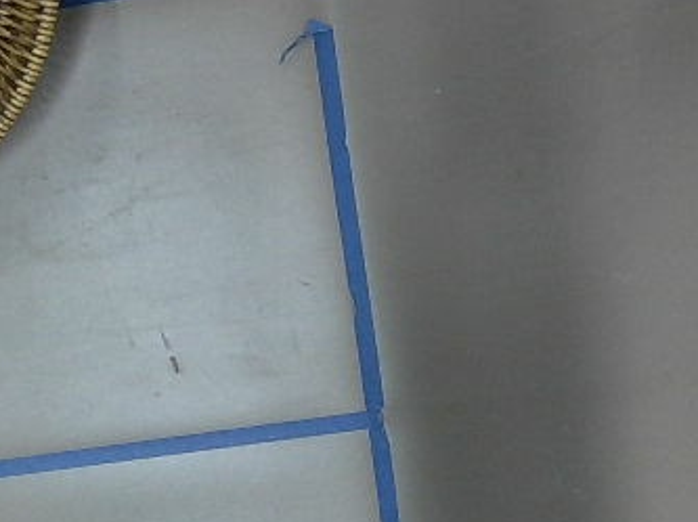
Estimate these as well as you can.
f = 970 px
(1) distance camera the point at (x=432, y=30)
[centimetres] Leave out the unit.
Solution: 47.3
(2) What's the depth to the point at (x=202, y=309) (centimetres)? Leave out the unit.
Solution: 49.7
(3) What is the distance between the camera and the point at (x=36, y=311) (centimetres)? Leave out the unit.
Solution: 49.5
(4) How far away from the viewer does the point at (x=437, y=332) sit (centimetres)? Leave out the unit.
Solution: 50.2
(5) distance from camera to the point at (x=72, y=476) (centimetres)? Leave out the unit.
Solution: 51.3
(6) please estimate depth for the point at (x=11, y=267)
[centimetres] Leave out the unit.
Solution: 48.9
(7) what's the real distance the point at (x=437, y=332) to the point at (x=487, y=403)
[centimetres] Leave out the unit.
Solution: 4.7
